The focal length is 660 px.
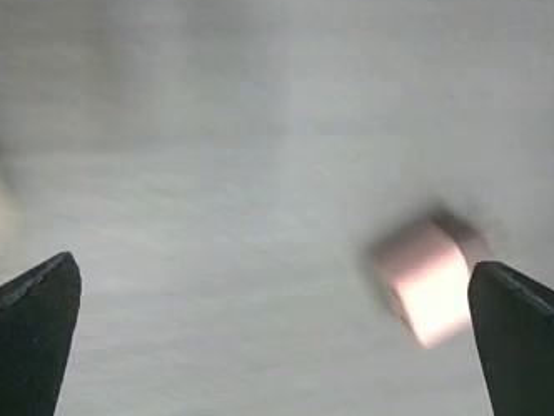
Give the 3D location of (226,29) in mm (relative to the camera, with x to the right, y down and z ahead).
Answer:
(-18, -64, 236)

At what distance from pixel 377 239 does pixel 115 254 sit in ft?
0.370

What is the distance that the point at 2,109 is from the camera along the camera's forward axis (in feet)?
0.726

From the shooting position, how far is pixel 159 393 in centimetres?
28.2

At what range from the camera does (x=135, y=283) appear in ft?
0.854

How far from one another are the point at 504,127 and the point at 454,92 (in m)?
0.033

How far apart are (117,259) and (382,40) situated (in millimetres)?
134

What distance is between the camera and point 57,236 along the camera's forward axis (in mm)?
243

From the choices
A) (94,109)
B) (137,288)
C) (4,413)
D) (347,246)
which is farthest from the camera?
(347,246)

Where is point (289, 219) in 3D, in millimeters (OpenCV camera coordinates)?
(5, 5, 272)

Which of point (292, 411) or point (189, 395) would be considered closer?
point (189, 395)

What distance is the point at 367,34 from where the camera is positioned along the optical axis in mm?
254

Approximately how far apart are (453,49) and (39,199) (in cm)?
17.3

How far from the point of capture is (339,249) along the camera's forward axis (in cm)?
28.5

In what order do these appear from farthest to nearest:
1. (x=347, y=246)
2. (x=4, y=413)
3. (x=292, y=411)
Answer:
(x=292, y=411)
(x=347, y=246)
(x=4, y=413)

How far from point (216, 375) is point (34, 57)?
151mm

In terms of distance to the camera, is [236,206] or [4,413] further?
[236,206]

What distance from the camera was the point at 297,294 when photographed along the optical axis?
0.287 metres

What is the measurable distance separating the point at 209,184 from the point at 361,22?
0.282ft

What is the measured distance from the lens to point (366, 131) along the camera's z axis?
10.59 inches

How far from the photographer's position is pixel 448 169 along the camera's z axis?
28.9cm

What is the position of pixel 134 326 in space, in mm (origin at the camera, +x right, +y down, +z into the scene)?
(-57, 48, 267)

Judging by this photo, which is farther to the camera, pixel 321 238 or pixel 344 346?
pixel 344 346
